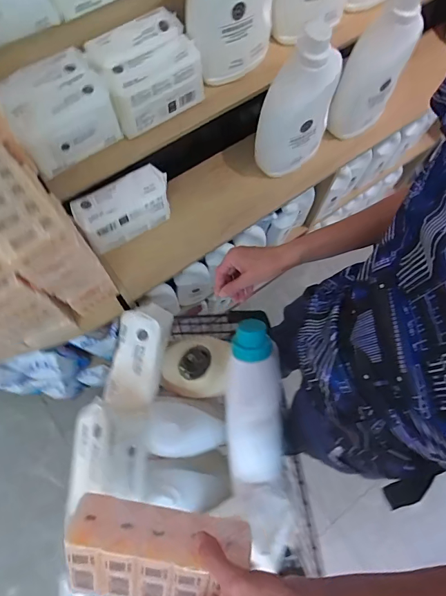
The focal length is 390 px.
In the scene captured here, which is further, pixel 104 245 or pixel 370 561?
pixel 370 561

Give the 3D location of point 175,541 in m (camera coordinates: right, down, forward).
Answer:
(-0.045, 0.229, 0.369)

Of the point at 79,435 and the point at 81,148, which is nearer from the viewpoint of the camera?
the point at 79,435

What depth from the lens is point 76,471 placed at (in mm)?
633

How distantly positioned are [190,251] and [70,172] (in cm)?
28.0

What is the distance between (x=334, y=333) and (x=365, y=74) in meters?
0.635

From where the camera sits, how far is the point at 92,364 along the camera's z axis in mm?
1058

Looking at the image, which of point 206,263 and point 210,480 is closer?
point 210,480

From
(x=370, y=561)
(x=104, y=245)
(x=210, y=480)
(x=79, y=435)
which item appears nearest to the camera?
(x=79, y=435)

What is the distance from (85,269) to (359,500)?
127.4 centimetres

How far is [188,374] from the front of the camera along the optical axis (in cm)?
69.2

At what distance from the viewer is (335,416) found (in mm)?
521

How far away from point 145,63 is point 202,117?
0.152 m

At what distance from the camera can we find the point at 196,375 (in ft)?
2.278

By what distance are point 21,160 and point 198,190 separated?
0.385 meters

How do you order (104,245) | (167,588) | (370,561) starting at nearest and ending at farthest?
(167,588), (104,245), (370,561)

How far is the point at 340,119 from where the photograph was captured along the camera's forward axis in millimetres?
905

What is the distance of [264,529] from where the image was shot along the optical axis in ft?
1.879

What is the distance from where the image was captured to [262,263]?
572mm

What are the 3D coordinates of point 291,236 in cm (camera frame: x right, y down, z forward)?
(22.4, -20.1, 125.9)

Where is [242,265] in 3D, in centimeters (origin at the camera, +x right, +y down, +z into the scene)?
(3.0, -5.0, 58.3)

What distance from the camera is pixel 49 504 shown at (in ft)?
4.336

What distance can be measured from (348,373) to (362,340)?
101 millimetres
